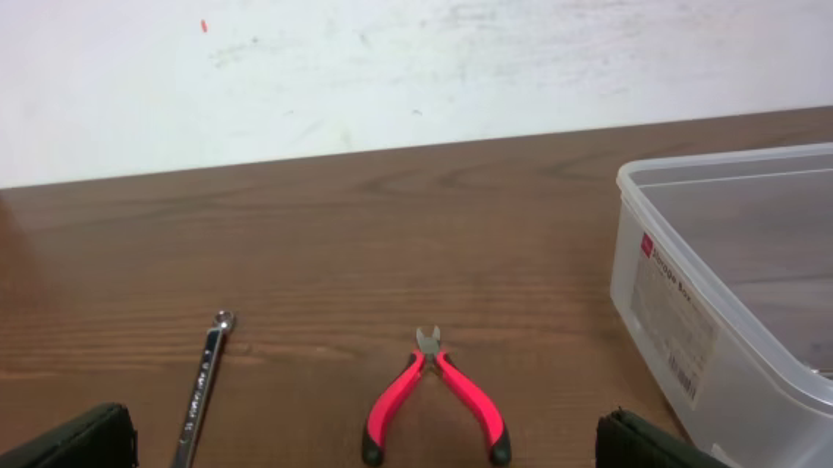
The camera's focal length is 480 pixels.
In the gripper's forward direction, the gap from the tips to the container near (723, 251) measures two hundred thirty-six millimetres.
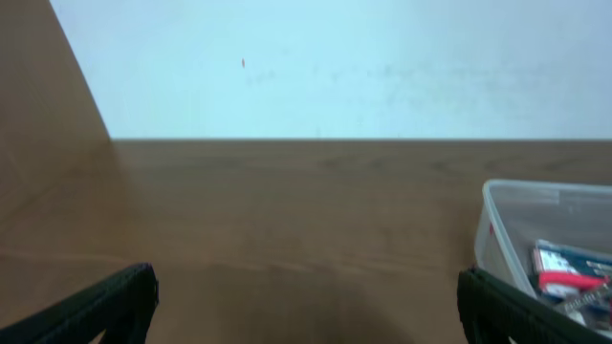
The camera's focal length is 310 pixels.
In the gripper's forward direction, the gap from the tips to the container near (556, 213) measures two hundred thirty-three millimetres.
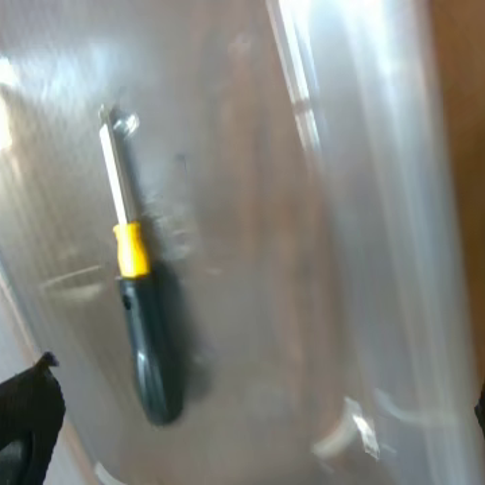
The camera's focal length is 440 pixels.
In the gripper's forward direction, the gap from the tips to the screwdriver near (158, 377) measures ninety-four millimetres.
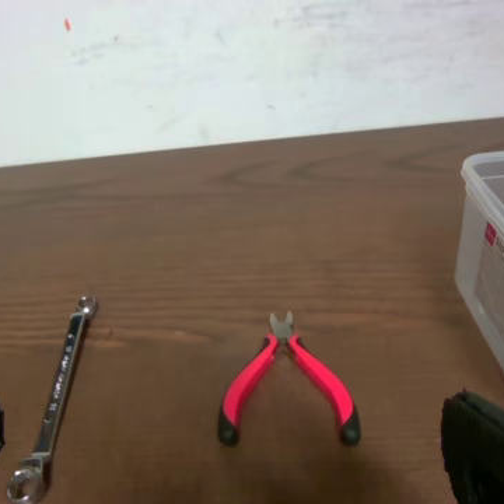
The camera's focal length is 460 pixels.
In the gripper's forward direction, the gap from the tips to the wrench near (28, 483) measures ninety-seven millimetres.
